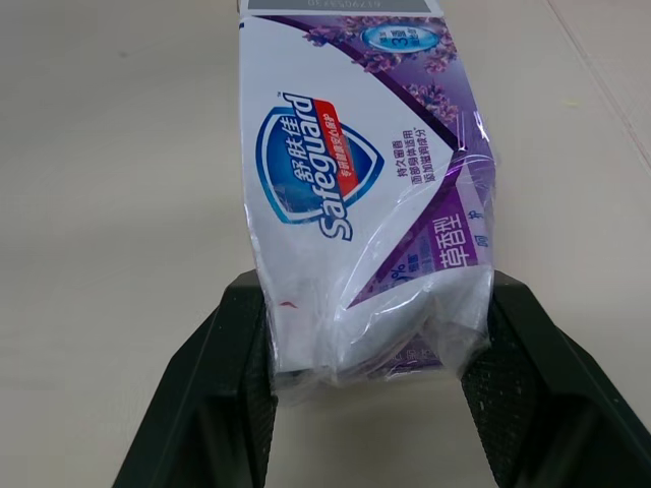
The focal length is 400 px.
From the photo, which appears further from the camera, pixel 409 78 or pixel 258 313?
pixel 409 78

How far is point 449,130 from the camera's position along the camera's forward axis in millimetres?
91

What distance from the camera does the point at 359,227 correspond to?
77 millimetres

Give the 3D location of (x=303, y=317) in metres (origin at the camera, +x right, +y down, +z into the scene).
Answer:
(-0.004, 0.013, 0.071)

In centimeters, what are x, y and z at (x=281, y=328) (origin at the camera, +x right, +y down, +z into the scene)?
(-0.8, 1.5, 7.0)

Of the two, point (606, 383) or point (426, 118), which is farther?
point (426, 118)

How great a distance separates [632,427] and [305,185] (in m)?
0.066

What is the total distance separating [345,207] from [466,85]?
0.158ft

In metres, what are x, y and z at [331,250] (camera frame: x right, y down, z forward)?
(0.001, 0.001, 0.075)

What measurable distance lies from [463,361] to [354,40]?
83 millimetres

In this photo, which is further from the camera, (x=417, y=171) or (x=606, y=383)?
(x=417, y=171)

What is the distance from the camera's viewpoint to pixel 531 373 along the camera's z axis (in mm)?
62

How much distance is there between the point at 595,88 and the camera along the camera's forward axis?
0.152m

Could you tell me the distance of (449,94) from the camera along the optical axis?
9.6cm

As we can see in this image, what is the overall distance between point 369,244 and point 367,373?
0.93 inches

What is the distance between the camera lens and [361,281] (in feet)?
0.236

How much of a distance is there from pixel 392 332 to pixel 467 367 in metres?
0.023

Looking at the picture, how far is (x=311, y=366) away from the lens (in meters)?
0.069

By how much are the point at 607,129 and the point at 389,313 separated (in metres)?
0.130

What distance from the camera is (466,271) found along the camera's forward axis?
7.3 cm

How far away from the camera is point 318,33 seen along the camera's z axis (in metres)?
0.104
